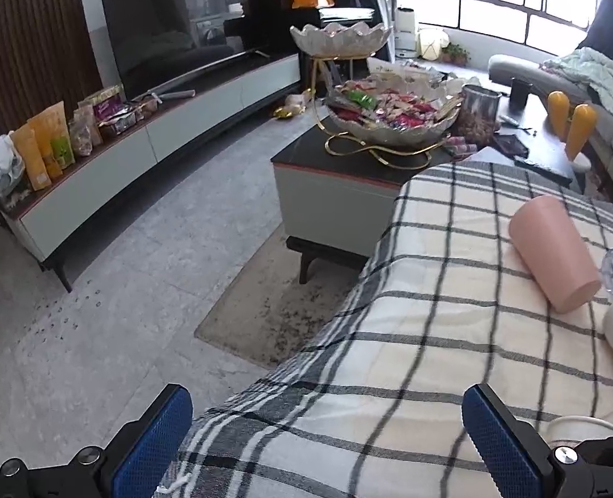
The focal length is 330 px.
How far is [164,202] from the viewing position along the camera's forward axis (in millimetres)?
1419

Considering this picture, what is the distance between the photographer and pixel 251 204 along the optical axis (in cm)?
132.6

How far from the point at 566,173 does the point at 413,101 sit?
0.431 meters

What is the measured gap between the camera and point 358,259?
2.514 ft

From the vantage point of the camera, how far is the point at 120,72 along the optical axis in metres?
1.226

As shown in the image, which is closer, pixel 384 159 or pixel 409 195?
pixel 409 195

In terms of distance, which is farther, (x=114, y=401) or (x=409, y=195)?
(x=114, y=401)

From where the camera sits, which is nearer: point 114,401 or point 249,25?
point 114,401

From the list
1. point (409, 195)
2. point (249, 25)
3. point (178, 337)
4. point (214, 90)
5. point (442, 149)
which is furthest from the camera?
point (249, 25)

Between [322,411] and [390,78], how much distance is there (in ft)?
2.558

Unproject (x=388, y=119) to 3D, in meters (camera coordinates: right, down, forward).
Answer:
(0.159, -0.266, 0.614)

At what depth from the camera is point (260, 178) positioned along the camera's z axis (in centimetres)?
147.2

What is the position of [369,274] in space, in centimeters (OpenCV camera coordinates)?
(6.7, 2.7, 34.6)

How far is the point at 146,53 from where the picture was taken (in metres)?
1.327

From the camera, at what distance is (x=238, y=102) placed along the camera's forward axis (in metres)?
1.721

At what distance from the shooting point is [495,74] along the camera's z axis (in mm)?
1878

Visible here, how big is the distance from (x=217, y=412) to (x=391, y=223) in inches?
10.90

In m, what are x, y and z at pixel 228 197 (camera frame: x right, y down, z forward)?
(-0.340, -0.230, 1.389)

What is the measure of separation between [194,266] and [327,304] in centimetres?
49.0

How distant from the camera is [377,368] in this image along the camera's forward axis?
240 millimetres

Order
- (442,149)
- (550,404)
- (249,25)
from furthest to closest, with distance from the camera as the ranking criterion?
(249,25) > (442,149) > (550,404)

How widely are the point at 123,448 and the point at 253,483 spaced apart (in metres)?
0.112

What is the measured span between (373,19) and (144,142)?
104.22 inches
